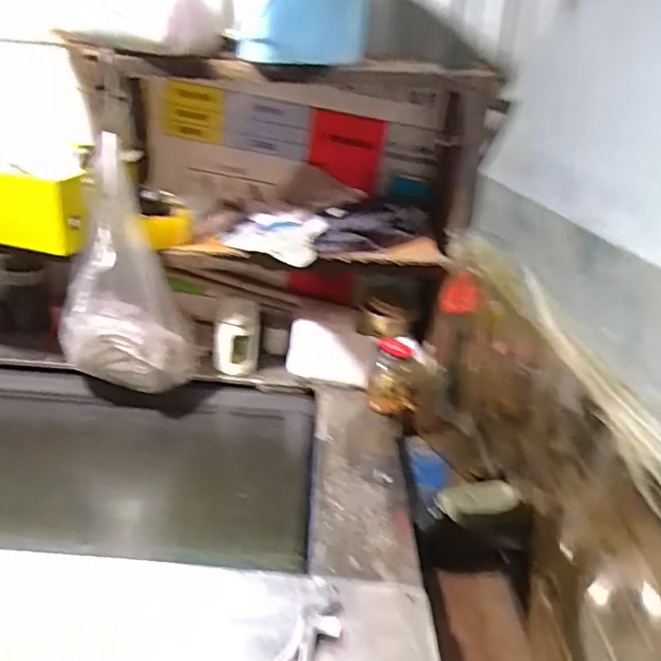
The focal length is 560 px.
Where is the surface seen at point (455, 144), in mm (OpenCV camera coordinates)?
(230, -342, 1023)

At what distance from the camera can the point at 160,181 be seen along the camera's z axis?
1180 millimetres

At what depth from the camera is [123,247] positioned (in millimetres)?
927

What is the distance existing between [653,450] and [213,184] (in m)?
0.960

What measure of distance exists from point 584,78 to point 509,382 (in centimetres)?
49.5

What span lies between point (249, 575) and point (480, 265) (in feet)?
1.796

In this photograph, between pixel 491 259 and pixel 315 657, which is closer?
pixel 315 657

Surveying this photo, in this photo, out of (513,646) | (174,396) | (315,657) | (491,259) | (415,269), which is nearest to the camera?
(315,657)

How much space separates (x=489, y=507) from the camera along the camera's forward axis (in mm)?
752

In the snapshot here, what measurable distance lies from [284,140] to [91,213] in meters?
0.409

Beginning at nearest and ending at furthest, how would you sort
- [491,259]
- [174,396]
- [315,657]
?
[315,657] < [491,259] < [174,396]

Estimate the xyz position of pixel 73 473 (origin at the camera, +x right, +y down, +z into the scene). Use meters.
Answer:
(-0.380, 0.211, 0.823)

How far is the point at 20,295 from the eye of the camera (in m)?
1.218

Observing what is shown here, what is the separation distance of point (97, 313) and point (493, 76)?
0.740 metres

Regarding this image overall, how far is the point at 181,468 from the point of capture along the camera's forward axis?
860 mm

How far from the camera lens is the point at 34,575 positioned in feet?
1.992

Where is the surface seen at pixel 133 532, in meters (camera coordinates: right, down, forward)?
(-0.263, 0.269, 0.745)

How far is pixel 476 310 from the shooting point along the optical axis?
0.927m

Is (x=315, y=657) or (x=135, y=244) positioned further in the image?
(x=135, y=244)

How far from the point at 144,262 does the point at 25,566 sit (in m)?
0.501

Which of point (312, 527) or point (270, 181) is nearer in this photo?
point (312, 527)

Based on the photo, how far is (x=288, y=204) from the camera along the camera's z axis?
1.120 metres

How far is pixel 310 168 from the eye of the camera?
1108mm
